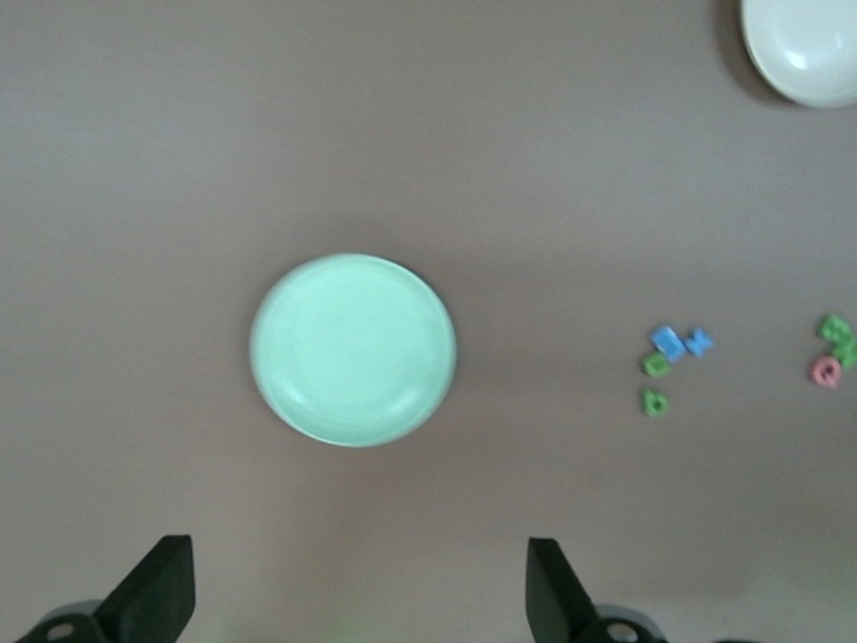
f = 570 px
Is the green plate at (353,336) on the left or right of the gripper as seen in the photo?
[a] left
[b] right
a
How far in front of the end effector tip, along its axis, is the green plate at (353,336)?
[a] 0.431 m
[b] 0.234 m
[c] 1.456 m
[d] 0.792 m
a
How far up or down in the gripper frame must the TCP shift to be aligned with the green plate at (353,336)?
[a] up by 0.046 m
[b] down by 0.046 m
a
